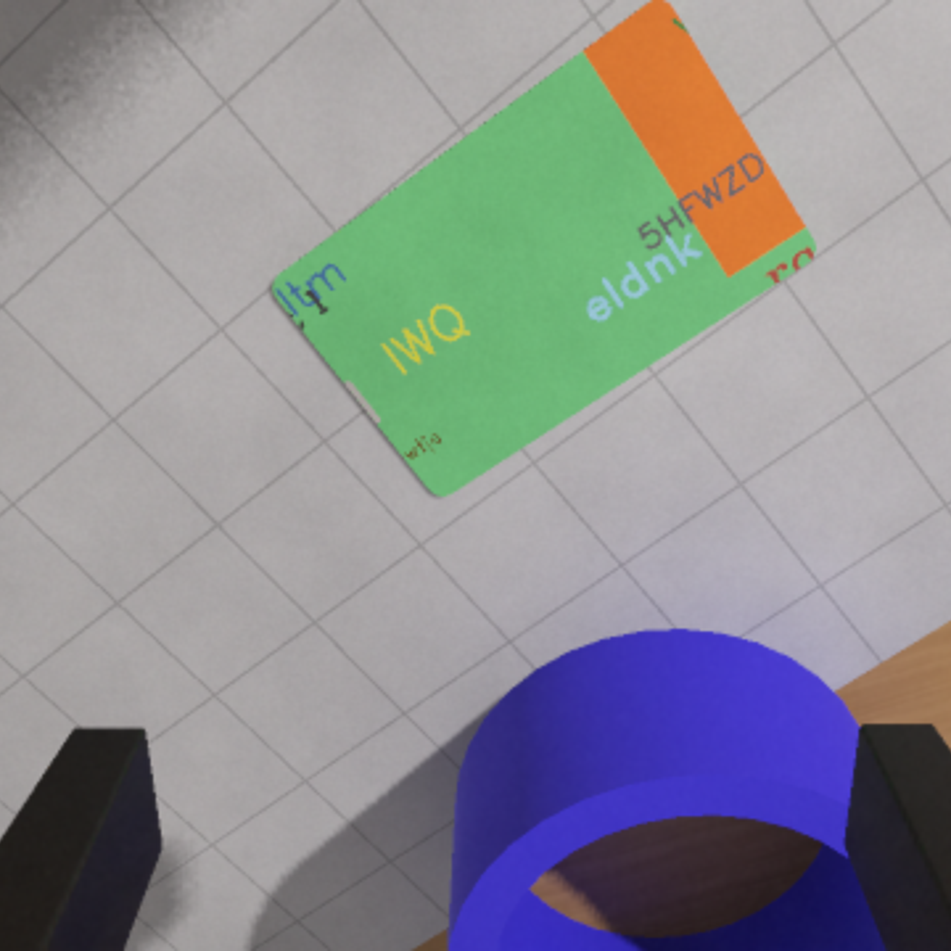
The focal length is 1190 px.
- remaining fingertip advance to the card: 108 millimeters
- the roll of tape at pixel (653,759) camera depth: 209 millimeters
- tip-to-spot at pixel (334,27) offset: Left: 28 millimeters, up: 73 millimeters, forward: 109 millimeters
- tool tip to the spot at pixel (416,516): 112 millimeters
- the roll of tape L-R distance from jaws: Right: 28 millimeters
